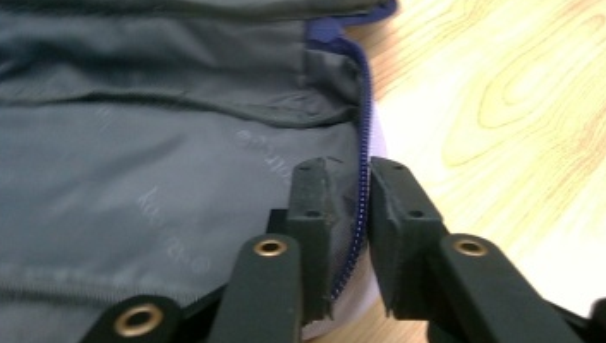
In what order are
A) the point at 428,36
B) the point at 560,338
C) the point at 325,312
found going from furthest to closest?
1. the point at 428,36
2. the point at 325,312
3. the point at 560,338

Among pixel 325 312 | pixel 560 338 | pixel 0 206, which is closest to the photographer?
pixel 560 338

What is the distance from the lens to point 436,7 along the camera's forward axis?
22.4cm

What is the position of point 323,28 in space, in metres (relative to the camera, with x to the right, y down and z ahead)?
(0.010, -0.068, 0.177)

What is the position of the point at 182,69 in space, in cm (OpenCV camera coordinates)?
(-5.8, -5.0, 18.1)

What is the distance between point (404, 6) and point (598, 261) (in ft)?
0.557

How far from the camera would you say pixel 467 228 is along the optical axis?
145 millimetres

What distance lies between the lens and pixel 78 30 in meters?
0.181

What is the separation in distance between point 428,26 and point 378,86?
6.0 centimetres

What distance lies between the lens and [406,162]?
0.533 ft

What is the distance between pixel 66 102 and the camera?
7.08 inches

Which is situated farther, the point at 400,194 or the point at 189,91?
the point at 189,91

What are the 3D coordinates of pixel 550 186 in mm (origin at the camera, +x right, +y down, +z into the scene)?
(105, 6, 155)

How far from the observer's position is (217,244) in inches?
5.24

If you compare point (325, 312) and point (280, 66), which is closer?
point (325, 312)

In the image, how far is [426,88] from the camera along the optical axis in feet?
0.615

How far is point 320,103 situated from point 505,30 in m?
0.125

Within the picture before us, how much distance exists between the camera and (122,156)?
163 millimetres

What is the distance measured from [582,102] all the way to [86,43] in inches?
9.64

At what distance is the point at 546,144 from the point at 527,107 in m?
0.023

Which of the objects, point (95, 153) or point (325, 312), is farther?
point (95, 153)

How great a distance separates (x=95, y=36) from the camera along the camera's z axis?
18.0cm

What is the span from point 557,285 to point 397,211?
9.5 centimetres
